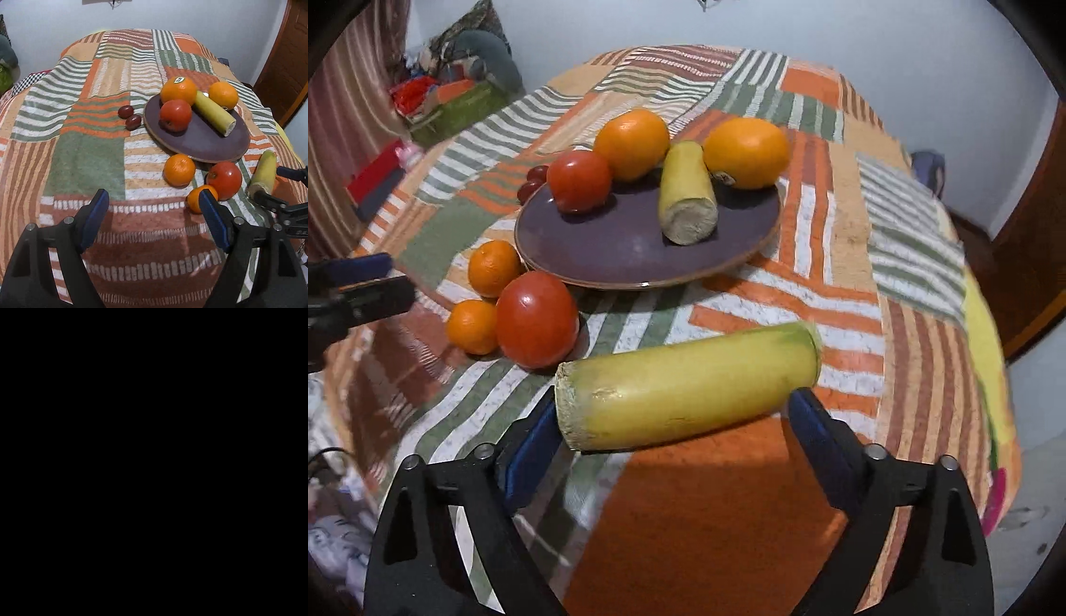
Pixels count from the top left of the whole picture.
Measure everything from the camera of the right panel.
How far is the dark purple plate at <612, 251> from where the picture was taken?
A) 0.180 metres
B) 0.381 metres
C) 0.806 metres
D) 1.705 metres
A

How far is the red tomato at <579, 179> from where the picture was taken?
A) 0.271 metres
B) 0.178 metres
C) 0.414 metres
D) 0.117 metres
B

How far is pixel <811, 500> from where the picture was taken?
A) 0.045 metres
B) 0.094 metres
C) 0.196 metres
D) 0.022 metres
B

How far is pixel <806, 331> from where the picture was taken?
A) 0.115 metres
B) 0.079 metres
A

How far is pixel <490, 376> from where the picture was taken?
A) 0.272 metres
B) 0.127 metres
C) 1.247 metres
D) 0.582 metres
B

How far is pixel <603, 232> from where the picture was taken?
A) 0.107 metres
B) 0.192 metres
B

